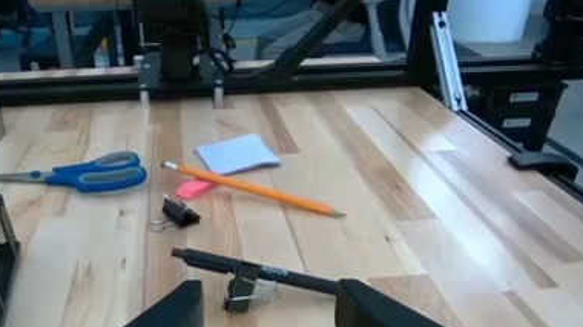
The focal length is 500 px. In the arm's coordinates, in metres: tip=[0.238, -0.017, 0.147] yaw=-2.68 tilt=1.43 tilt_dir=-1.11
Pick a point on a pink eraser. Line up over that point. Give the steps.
Pink eraser: at (195, 188)
Going straight down, the gripper lands: below the picture
Offset right in the picture ≈ -0.046 m
Offset up in the picture ≈ 0.355 m
Picture right, in the arm's axes = (cos(yaw), sin(yaw)) = (cos(-2.68), sin(-2.68)) = (-0.895, -0.445)
Picture up, in the arm's axes = (-sin(yaw), cos(yaw)) = (0.445, -0.895)
Move = offset right × picture right + offset up × picture up = -0.046 × (-0.895, -0.445) + 0.355 × (0.445, -0.895) = (0.199, -0.297) m
New position = tip + move = (0.238, -0.017) + (0.199, -0.297) = (0.437, -0.314) m
Distance to move = √(0.199² + (-0.297)²) = 0.358 m
Lined up before the move (within 0.02 m)? 0.358 ≥ 0.02, so no
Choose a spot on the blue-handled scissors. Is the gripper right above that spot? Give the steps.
Blue-handled scissors: at (109, 174)
Going straight down, the gripper lands: below the picture
Offset right in the picture ≈ -0.132 m
Offset up in the picture ≈ 0.370 m
Picture right, in the arm's axes = (cos(yaw), sin(yaw)) = (cos(-2.68), sin(-2.68)) = (-0.895, -0.445)
Picture up, in the arm's axes = (-sin(yaw), cos(yaw)) = (0.445, -0.895)
Move = offset right × picture right + offset up × picture up = -0.132 × (-0.895, -0.445) + 0.370 × (0.445, -0.895) = (0.283, -0.272) m
New position = tip + move = (0.238, -0.017) + (0.283, -0.272) = (0.521, -0.289) m
Distance to move = √(0.283² + (-0.272)²) = 0.393 m
Lined up (within 0.02 m)? 0.393 ≥ 0.02, so no
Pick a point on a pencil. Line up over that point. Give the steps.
Pencil: at (249, 188)
Going straight down, the gripper lands: below the picture
Offset right in the picture ≈ 0.006 m
Offset up in the picture ≈ 0.347 m
Picture right, in the arm's axes = (cos(yaw), sin(yaw)) = (cos(-2.68), sin(-2.68)) = (-0.895, -0.445)
Picture up, in the arm's axes = (-sin(yaw), cos(yaw)) = (0.445, -0.895)
Move = offset right × picture right + offset up × picture up = 0.006 × (-0.895, -0.445) + 0.347 × (0.445, -0.895) = (0.149, -0.313) m
New position = tip + move = (0.238, -0.017) + (0.149, -0.313) = (0.387, -0.330) m
Distance to move = √(0.149² + (-0.313)²) = 0.347 m
Lined up before the move (within 0.02 m)? 0.347 ≥ 0.02, so no
